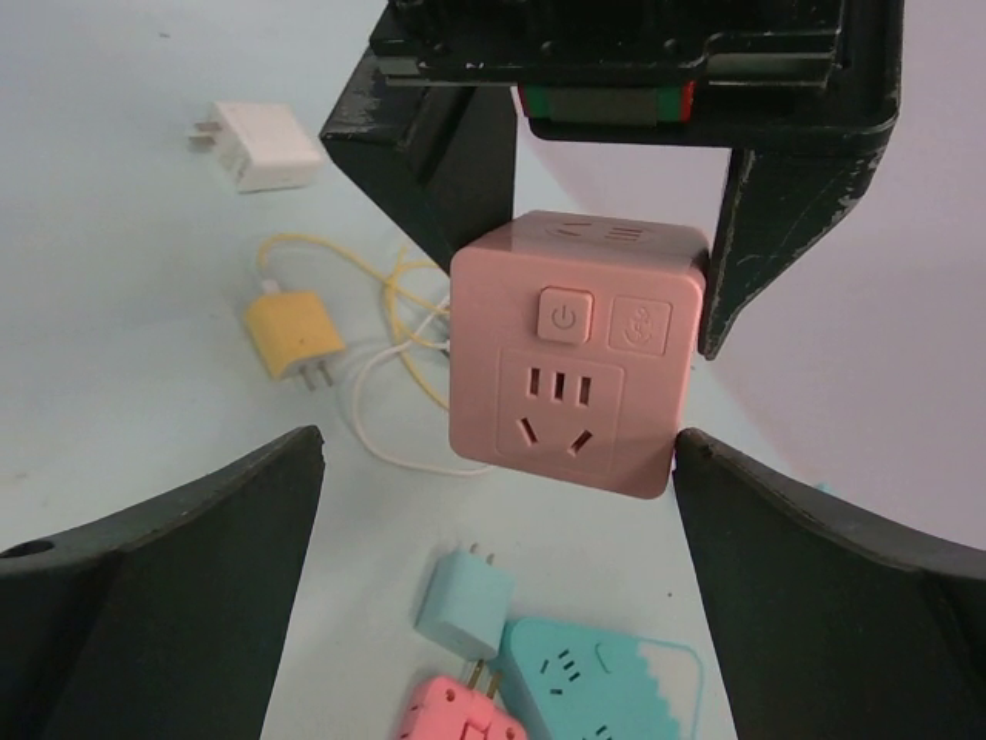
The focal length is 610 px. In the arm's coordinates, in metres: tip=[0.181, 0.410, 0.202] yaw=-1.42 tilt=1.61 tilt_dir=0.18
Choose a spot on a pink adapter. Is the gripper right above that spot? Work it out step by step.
Pink adapter: pixel (576, 309)
Where the gripper would land: (495, 442)
Offset right in the picture ≈ -0.003 m
Offset up in the picture ≈ 0.014 m
Picture right, in the arm's axes = (cos(yaw), sin(yaw)) = (cos(-1.42), sin(-1.42)) = (0.150, -0.989)
Picture up, in the arm's axes = (-sin(yaw), cos(yaw)) = (0.989, 0.150)
Move = offset right × picture right + offset up × picture up = -0.003 × (0.150, -0.989) + 0.014 × (0.989, 0.150) = (0.013, 0.005) m
Target = tip + move = (0.181, 0.410) + (0.013, 0.005) = (0.194, 0.415) m
Length of the move = √(0.013² + 0.005²) = 0.014 m
Lined up (within 0.02 m)? 0.014 < 0.02, so yes
